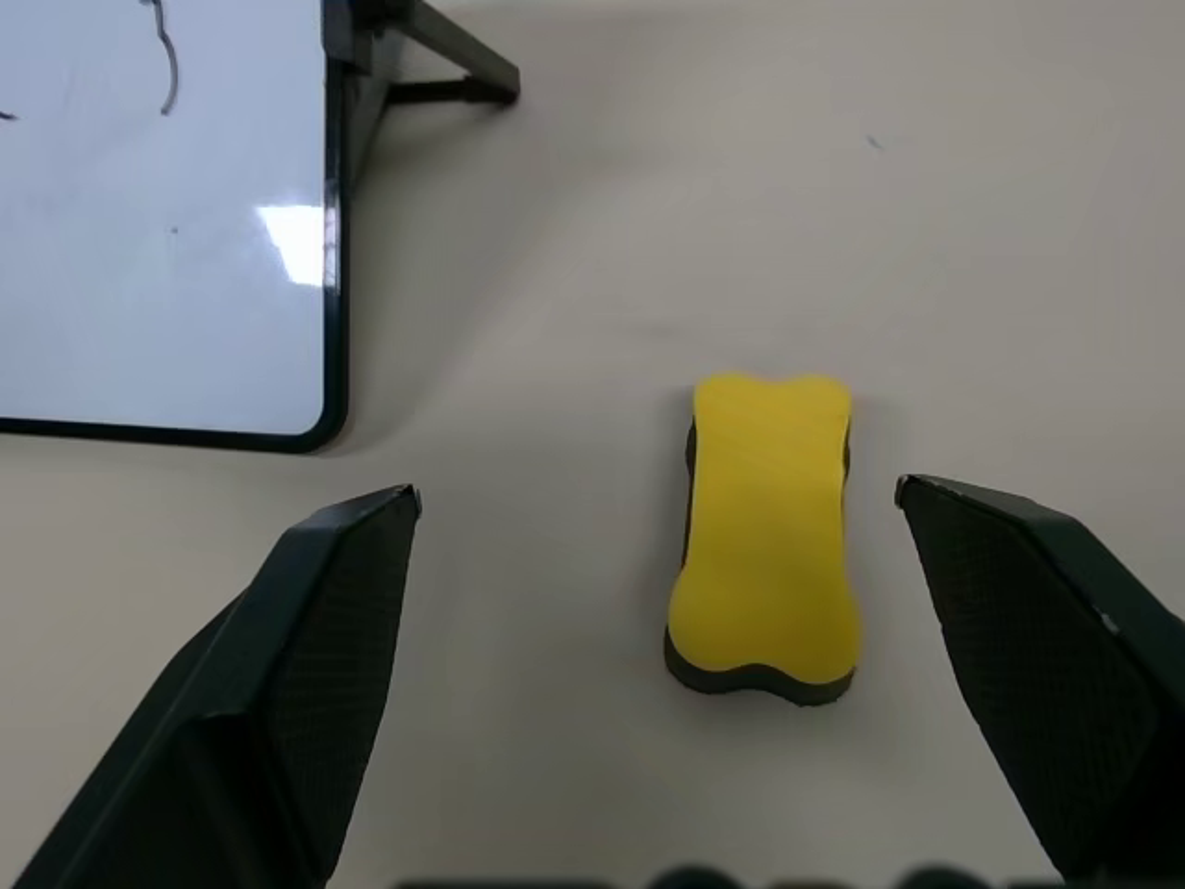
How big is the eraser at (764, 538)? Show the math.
Physical span ≈ 6.7 cm
Endpoints: (761, 689), (768, 379)
Apparent span = √((768 − 761)² + (689 − 379)²) = 310 px
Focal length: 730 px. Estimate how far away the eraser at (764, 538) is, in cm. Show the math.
Depth = focal length × physical span / apparent span = 730 × 6.7 / 310 = 15.8 cm
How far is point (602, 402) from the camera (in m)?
0.188
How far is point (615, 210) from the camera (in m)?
0.212
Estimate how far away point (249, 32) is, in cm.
17.7
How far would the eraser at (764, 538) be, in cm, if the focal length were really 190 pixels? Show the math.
Depth = focal length × physical span / apparent span = 190 × 6.7 / 310 = 4.1 cm
